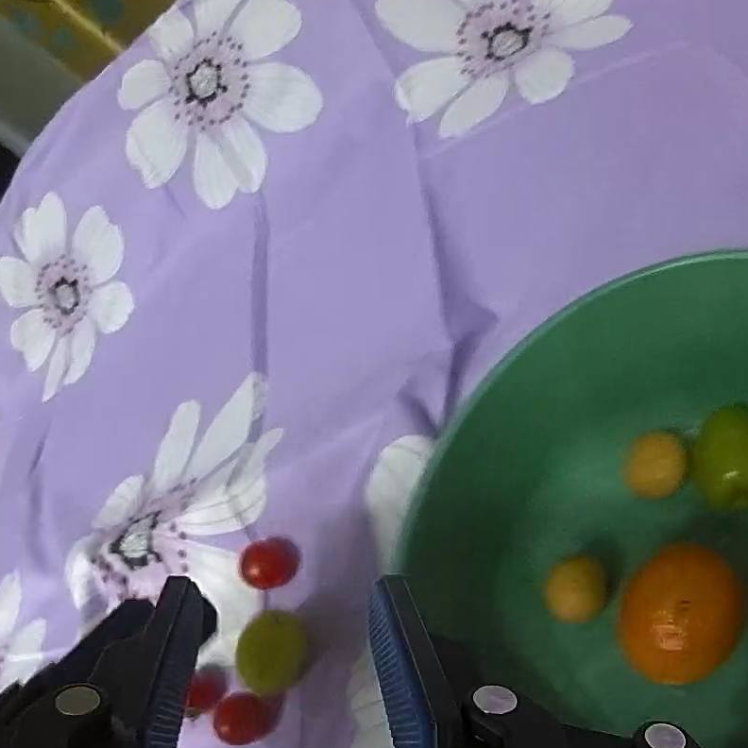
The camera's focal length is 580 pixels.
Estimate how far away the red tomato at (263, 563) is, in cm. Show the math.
Physical size ≈ 3.2 cm
Opposite edges: (240, 563), (298, 563)
Size in pixels = 298 − 240 = 58 px
Distance from the camera = focal length × physical size ÷ size in pixels = 580 × 3.2 ÷ 58 = 32.0 cm
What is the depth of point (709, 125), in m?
0.24
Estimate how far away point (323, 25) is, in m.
0.44
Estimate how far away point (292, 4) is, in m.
0.44
